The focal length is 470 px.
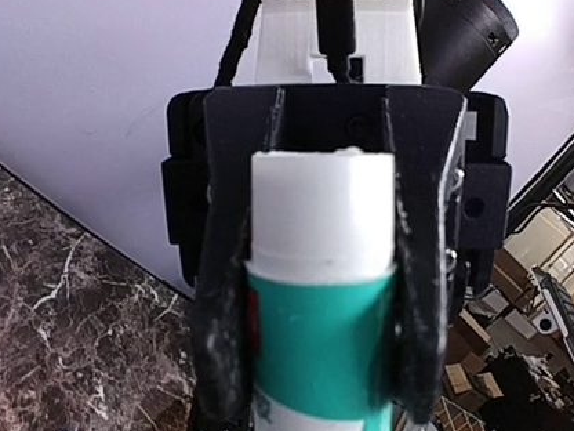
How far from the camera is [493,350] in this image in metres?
3.559

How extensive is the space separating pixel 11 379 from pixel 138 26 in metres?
0.494

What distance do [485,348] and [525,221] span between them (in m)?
3.251

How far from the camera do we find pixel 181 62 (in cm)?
65.4

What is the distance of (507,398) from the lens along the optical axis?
3.016 meters

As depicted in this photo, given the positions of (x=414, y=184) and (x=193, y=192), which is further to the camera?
(x=193, y=192)

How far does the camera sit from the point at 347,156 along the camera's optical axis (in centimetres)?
5.8

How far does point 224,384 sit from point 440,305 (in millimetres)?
31

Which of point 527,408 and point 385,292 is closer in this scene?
point 385,292

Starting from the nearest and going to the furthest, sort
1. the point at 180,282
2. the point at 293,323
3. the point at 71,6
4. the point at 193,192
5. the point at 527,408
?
the point at 293,323 < the point at 193,192 < the point at 71,6 < the point at 180,282 < the point at 527,408

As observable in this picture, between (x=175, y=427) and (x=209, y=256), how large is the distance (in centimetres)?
49.9

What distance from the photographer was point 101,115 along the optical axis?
0.681m

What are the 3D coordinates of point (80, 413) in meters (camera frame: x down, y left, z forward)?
(0.196, 0.214, 0.423)

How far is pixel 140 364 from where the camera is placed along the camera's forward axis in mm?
539

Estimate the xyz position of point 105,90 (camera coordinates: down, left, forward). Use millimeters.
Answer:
(-190, 275, 667)

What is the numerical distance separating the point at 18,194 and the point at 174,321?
297 millimetres

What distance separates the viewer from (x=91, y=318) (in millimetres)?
544

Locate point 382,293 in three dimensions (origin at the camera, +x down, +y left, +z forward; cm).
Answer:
(1.0, -1.3, 6.2)

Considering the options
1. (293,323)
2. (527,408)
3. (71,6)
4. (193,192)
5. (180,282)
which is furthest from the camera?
(527,408)

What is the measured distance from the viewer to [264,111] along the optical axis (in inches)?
4.13

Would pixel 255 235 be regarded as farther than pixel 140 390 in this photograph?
No

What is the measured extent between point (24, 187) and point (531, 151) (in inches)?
31.06

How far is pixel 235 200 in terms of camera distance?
80mm
